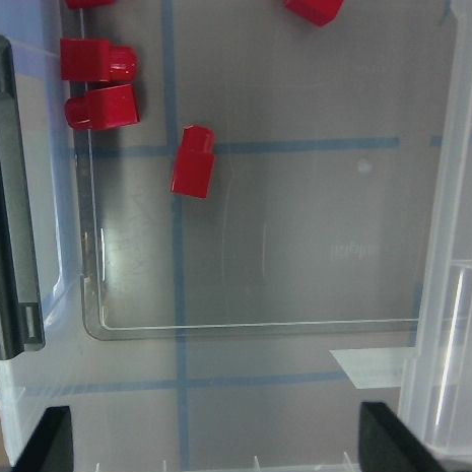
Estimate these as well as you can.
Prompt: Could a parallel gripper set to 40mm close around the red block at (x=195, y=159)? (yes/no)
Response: yes

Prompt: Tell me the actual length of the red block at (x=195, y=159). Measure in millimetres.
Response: 58mm

